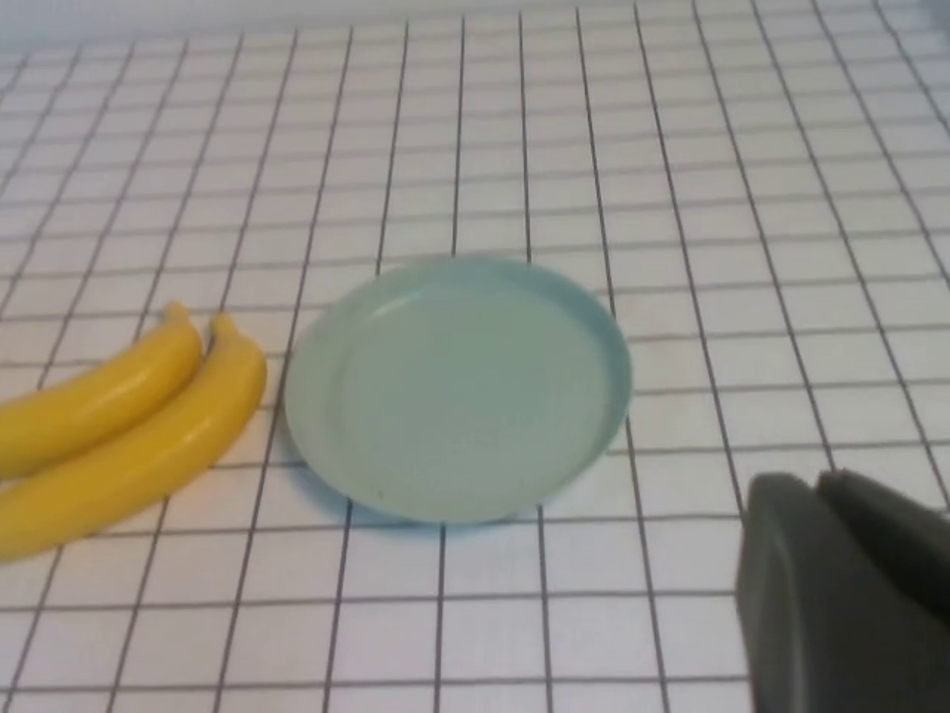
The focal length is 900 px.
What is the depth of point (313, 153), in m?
0.67
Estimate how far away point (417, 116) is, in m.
0.69
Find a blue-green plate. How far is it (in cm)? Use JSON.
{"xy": [457, 386], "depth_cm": 50.3}
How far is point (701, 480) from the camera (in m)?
0.45
